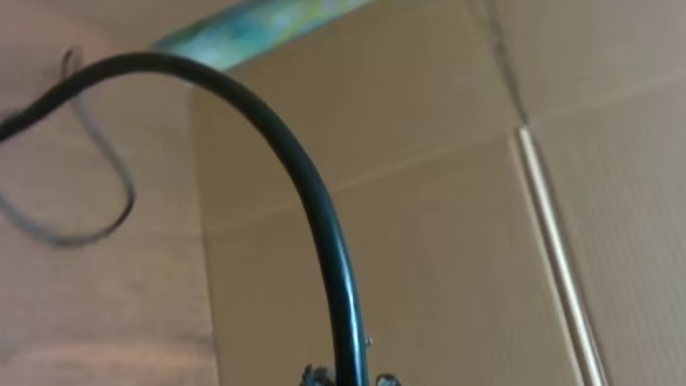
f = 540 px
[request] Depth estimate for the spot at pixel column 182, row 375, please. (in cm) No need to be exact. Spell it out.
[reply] fifty-nine centimetres
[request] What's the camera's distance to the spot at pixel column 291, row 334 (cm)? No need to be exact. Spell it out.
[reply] sixty-four centimetres
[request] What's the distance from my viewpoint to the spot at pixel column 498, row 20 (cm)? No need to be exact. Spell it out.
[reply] fifty-five centimetres
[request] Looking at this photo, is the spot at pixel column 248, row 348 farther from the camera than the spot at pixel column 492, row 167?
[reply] yes
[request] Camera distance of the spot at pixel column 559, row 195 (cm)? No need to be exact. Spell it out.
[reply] forty-nine centimetres
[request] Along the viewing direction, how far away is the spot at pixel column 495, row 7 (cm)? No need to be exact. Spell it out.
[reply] fifty-five centimetres
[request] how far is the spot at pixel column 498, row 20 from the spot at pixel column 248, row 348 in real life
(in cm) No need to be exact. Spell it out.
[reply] forty-eight centimetres
